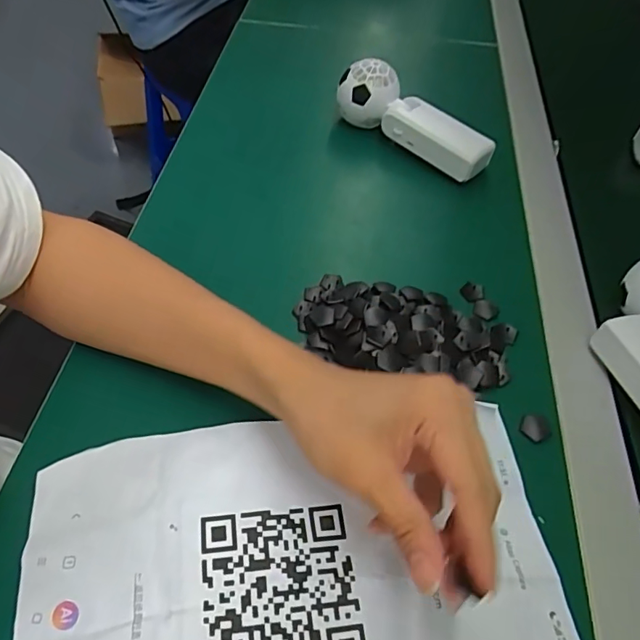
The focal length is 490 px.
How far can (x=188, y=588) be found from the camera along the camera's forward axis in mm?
260

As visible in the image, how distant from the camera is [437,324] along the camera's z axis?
382mm

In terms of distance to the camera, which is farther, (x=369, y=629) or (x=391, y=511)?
(x=369, y=629)

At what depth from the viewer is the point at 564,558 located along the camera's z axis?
0.947 feet

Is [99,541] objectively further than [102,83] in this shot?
No

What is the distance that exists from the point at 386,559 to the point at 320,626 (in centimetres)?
5.1

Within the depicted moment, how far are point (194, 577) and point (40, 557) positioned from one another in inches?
3.45

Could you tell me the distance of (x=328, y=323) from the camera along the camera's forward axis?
14.61 inches

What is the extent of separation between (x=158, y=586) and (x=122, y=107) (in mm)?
1601

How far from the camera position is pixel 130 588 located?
0.26m

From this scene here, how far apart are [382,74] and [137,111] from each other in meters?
1.25

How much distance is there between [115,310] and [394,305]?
202mm

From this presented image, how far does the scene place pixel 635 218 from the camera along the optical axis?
0.58 meters

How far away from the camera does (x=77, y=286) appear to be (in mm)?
322

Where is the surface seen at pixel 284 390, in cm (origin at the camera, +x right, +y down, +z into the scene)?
(-1.9, 3.8, 26.1)

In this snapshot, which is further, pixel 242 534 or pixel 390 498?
pixel 242 534

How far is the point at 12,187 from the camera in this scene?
299mm

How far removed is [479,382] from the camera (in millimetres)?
354

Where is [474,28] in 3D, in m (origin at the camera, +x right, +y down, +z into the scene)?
(0.206, -0.389, 0.697)

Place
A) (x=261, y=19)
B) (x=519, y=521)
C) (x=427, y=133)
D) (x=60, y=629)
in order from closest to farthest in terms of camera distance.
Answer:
(x=60, y=629), (x=519, y=521), (x=427, y=133), (x=261, y=19)

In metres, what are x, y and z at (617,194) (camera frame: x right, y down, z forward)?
(0.321, -0.134, 0.567)

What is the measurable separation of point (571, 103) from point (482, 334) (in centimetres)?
73.4

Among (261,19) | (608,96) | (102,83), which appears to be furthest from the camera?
(102,83)
